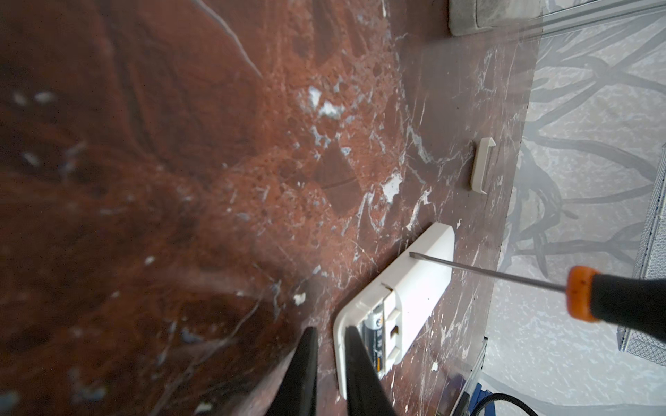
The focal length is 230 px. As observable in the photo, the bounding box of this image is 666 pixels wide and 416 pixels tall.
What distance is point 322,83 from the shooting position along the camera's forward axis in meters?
0.087

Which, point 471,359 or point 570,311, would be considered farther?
point 471,359

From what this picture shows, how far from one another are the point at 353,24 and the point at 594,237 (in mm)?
694

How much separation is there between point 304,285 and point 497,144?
0.371 m

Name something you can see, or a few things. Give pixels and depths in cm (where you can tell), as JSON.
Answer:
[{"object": "white remote control", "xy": [415, 284], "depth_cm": 14.3}, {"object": "orange-collared screwdriver", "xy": [505, 276]}, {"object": "small white battery cover", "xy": [483, 165], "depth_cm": 25.4}]

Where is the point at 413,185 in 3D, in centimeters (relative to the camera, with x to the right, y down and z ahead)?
(5.5, -1.3, 15.7)

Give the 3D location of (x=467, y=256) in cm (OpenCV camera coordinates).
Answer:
(17.9, 6.1, 30.9)

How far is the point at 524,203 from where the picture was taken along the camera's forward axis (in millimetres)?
571

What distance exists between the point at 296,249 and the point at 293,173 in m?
0.027

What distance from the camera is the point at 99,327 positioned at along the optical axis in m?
0.052

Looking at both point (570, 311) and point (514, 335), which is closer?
point (570, 311)

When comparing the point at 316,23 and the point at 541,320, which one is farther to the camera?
the point at 541,320

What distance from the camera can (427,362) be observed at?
0.246m

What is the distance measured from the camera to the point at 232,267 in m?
0.072

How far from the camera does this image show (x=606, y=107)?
1.598 ft

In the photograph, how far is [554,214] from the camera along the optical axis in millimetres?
537

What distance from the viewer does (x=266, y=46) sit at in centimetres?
7.0
